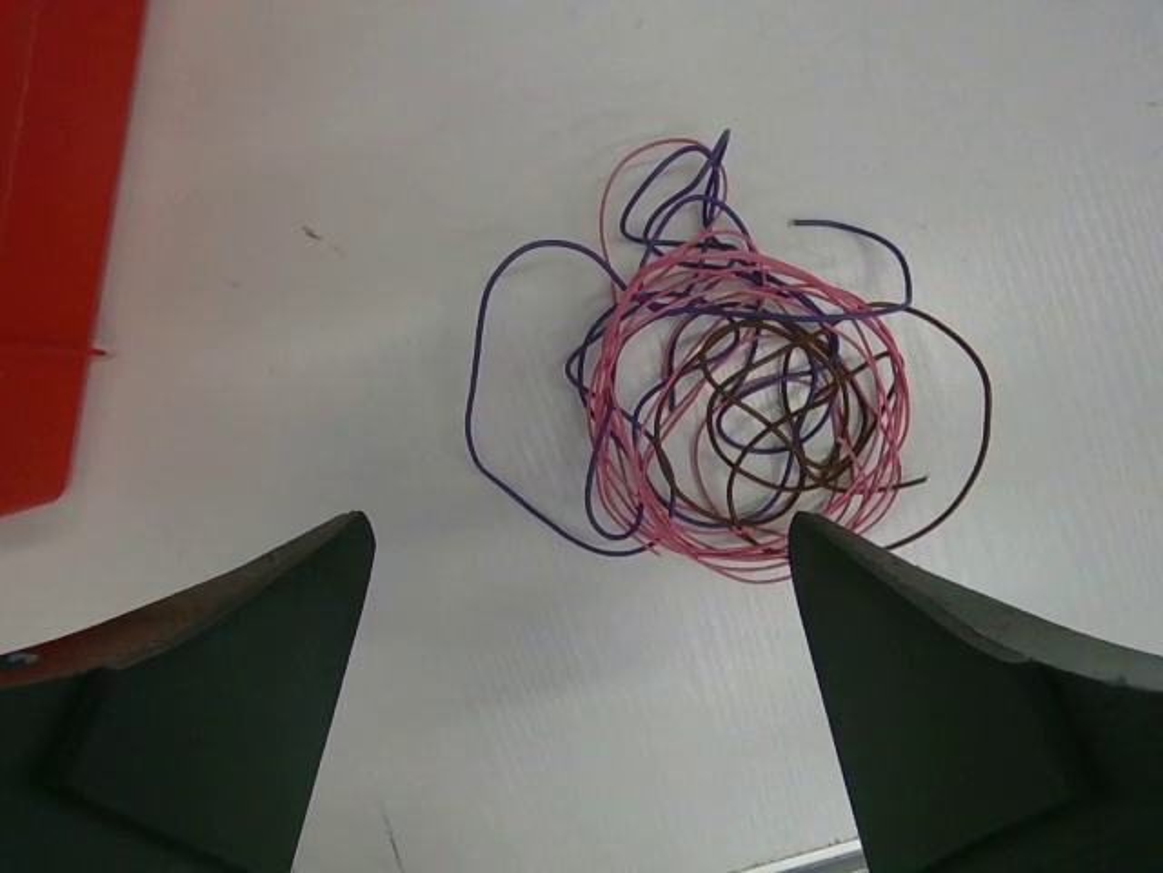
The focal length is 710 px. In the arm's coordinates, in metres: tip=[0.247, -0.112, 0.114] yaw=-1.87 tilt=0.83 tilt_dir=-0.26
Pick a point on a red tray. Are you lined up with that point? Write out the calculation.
Red tray: at (66, 50)
Where the gripper would land if it went straight down: (574, 485)
Offset right in the image ≈ -0.151 m
Offset up in the image ≈ 0.138 m
Image right, in the arm's axes = (cos(yaw), sin(yaw)) = (cos(-1.87), sin(-1.87)) = (-0.295, -0.956)
Image up, in the arm's axes = (-sin(yaw), cos(yaw)) = (0.956, -0.295)
Move = offset right × image right + offset up × image up = -0.151 × (-0.295, -0.956) + 0.138 × (0.956, -0.295) = (0.176, 0.104) m
New position = tip + move = (0.247, -0.112) + (0.176, 0.104) = (0.423, -0.008) m
Distance to move = √(0.176² + 0.104²) = 0.204 m
Lined up (within 0.02 m)? 0.204 ≥ 0.02, so no
